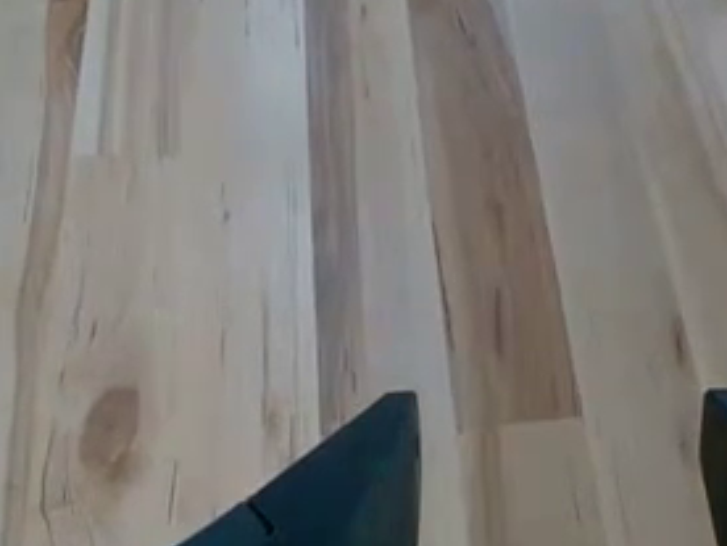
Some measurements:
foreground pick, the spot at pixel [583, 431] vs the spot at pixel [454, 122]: spot at pixel [583, 431]
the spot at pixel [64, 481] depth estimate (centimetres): 27.8
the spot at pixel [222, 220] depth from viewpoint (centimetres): 32.5
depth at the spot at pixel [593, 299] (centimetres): 30.7
